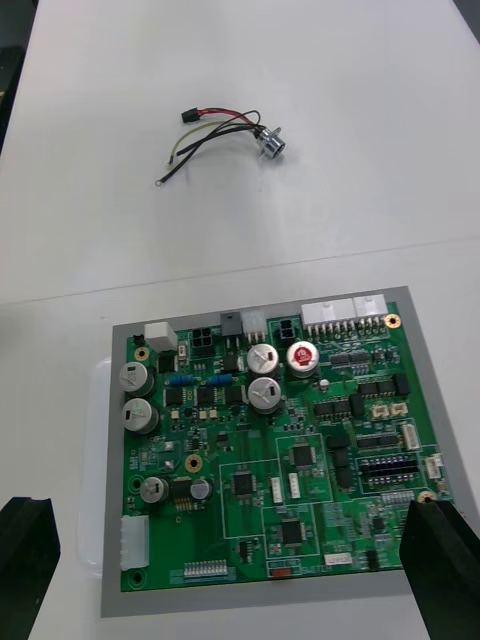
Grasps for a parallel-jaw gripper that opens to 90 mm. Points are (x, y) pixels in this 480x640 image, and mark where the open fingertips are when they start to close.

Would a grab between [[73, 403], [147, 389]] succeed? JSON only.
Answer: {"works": false, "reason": "misses"}

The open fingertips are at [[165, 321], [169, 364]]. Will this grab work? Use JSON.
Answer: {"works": true}

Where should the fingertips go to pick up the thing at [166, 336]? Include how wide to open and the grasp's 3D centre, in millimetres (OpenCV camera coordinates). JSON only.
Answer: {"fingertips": [[129, 352], [203, 342]], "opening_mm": 47, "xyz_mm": [-42, 17, 245]}

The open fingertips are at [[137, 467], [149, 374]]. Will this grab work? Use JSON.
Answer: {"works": false, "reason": "blocked"}

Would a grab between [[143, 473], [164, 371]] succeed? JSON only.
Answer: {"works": false, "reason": "blocked"}

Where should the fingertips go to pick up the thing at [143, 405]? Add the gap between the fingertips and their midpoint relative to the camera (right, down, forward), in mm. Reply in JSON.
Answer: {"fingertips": [[100, 415], [188, 421]], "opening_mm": 55, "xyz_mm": [-54, 58, 232]}

